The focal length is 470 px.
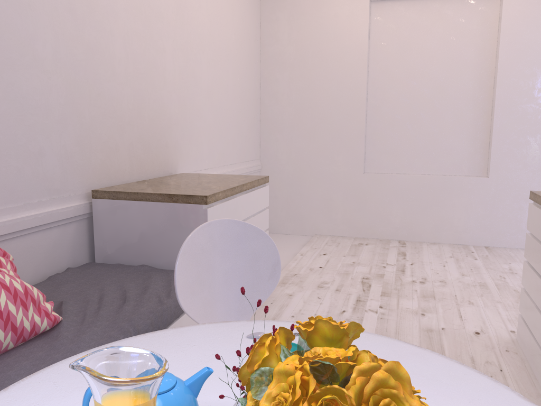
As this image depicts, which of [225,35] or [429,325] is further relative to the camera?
[225,35]

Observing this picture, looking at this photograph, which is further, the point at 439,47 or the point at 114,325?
the point at 439,47

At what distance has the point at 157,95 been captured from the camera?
310 cm

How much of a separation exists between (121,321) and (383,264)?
2867mm

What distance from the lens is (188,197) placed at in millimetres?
2281

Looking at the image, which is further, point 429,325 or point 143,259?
point 429,325

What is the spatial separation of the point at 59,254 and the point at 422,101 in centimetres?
387

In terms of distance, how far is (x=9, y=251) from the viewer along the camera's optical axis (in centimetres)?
200

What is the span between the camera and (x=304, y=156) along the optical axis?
203 inches

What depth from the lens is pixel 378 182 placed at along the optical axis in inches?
195

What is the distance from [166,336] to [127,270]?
3.73ft

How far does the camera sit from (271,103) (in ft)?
16.9

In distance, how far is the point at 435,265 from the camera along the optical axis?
4.07 meters

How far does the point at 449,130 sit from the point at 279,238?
2.11 metres

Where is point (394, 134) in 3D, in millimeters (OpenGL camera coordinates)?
(1315, 726, -4973)

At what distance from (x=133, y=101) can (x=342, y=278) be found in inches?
80.4

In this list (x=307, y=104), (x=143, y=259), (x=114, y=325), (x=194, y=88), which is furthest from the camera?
(x=307, y=104)

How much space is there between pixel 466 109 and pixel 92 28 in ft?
12.2

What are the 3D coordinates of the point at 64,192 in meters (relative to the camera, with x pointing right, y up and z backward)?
(-1.01, 0.05, -2.31)

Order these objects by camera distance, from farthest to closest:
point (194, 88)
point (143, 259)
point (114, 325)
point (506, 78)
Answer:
point (506, 78)
point (194, 88)
point (143, 259)
point (114, 325)

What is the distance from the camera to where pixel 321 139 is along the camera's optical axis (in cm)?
507

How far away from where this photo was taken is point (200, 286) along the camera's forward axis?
1607mm

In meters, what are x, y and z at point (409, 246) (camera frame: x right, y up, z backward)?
(1.40, -0.44, -4.73)
